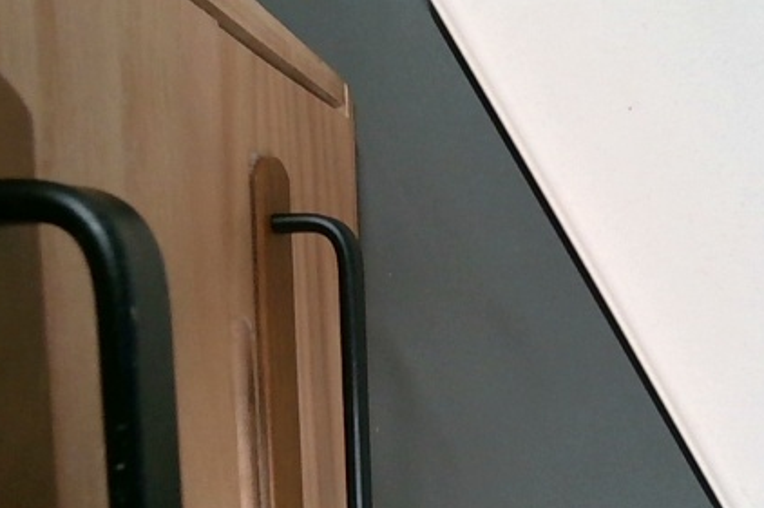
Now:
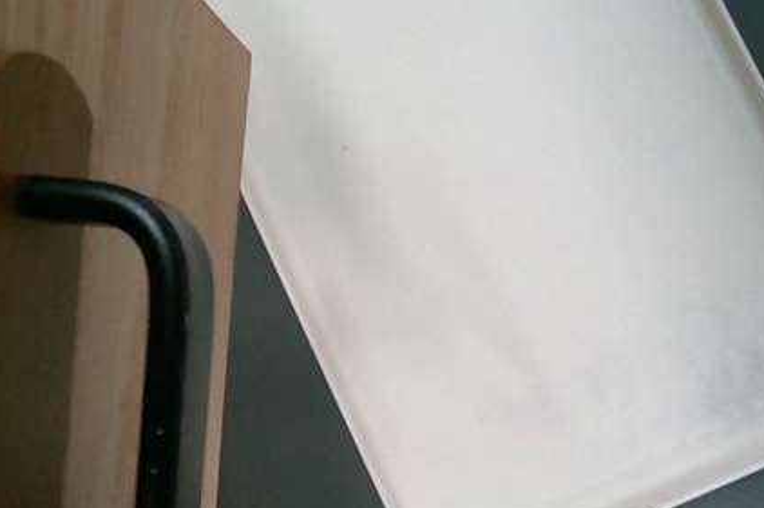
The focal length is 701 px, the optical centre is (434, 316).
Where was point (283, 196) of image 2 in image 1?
[567, 164]
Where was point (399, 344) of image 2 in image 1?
[706, 311]
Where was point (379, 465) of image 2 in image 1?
[692, 438]
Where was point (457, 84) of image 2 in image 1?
[753, 26]
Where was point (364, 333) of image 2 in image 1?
[667, 303]
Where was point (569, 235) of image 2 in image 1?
out of view
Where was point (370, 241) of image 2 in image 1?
[667, 205]
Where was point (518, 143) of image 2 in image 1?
out of view
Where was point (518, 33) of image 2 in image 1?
out of view
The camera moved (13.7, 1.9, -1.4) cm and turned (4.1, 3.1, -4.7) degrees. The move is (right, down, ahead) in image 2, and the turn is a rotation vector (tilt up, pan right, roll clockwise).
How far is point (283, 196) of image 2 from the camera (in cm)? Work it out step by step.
Same point in image 1: (567, 164)
Lens distortion: small
With the camera's turn undone = (567, 164) rotated by (-4.1, -3.1, 4.7) degrees = (536, 226)
Parallax in x = 536 - 283 = 253 px
Pixels from centre = 536 - 434 = 102 px
Depth = (focal length · move right - pixels from centre · move ahead) / parallax = (701 · 13.7 - 102 · (-1.4)) / 253 = (9603.7 - (-142.8)) / 253 = 9746.5 / 253 = 38.5 cm
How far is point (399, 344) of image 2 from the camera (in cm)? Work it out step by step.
Same point in image 1: (706, 311)
Lens distortion: small
With the camera's turn undone = (706, 311) rotated by (-4.1, -3.1, 4.7) degrees = (661, 381)
Parallax in x = 661 - 399 = 262 px
Pixels from centre = 661 - 434 = 227 px
Depth = (focal length · move right - pixels from centre · move ahead) / parallax = (701 · 13.7 - 227 · (-1.4)) / 262 = (9603.7 - (-317.8)) / 262 = 9921.5 / 262 = 37.9 cm
